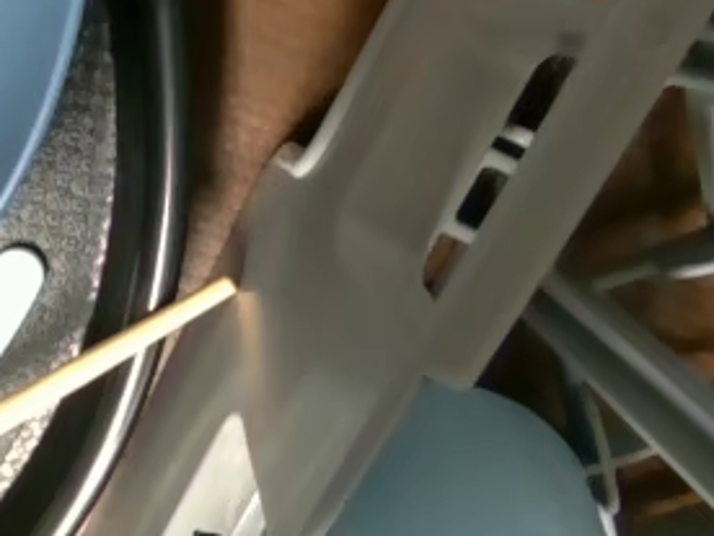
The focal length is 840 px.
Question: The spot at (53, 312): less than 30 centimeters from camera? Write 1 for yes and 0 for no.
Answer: 1

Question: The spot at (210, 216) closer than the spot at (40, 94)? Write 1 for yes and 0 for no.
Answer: 0

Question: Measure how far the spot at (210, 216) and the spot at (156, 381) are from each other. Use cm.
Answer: approx. 3.9 centimeters

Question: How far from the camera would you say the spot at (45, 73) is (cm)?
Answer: approx. 12.3 centimeters

